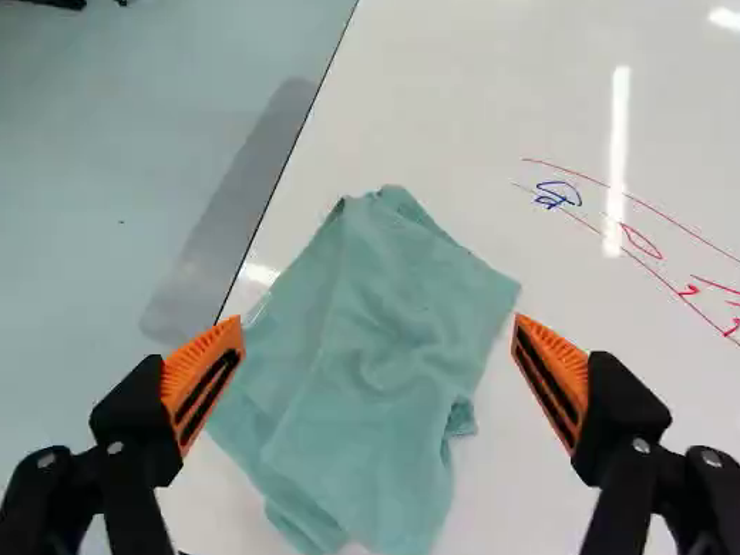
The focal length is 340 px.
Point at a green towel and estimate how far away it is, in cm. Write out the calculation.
Position in the image: (339, 413)
Edges: (297, 547), (425, 212)
Apparent size = √((425 - 297)² + (547 - 212)²) = 359 px
Physical size ≈ 25.8 cm
Depth = focal length × physical size / apparent size = 340 × 25.8 / 359 = 24.4 cm
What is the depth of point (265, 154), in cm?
131.1
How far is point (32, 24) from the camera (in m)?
1.68
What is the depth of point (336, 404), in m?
0.23
